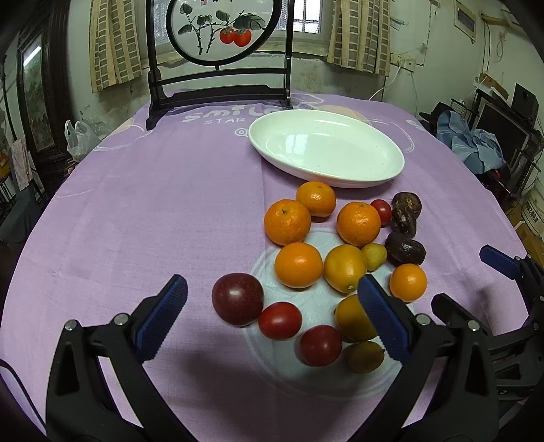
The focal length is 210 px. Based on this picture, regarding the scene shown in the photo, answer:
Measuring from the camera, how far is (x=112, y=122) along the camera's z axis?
0.948m

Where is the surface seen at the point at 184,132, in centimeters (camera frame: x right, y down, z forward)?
(-17.3, -16.5, 36.5)

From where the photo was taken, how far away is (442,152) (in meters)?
0.368

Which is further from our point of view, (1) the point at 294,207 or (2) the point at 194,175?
(2) the point at 194,175

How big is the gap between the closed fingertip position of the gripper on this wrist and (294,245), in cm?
4.0

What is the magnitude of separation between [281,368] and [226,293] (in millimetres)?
69

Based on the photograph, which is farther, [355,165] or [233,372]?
[355,165]

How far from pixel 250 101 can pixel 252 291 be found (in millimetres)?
507

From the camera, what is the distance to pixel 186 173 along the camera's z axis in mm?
274

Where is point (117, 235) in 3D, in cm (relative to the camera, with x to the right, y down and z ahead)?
(-17.8, 2.3, 19.3)

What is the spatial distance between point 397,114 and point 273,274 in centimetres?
61.7

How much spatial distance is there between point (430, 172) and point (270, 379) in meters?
0.409

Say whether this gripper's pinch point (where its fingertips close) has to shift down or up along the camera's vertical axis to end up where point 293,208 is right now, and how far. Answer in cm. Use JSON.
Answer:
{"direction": "up", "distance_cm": 4.2}

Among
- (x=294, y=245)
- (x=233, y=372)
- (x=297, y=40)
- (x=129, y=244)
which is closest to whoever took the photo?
(x=233, y=372)

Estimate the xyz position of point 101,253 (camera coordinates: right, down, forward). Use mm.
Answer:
(-193, 42, 175)

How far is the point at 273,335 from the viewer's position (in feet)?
0.416

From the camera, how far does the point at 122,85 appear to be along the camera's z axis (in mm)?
803

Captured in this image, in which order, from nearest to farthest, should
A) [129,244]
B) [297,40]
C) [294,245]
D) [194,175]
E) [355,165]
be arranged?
[294,245], [129,244], [194,175], [355,165], [297,40]

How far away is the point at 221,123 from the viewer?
1.255ft

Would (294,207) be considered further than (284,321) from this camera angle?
Yes

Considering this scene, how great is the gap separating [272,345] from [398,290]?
0.374ft

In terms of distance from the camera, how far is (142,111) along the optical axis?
0.493 metres

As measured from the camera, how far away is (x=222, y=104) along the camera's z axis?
1.591 ft

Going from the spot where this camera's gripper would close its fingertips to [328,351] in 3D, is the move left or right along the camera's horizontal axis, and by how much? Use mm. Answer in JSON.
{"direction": "right", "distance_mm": 38}

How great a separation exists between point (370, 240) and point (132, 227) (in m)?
0.256

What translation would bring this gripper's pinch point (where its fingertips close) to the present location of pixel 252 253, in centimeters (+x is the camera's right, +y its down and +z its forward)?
(-1.8, 0.0, 6.1)

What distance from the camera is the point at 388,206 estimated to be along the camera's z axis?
212mm
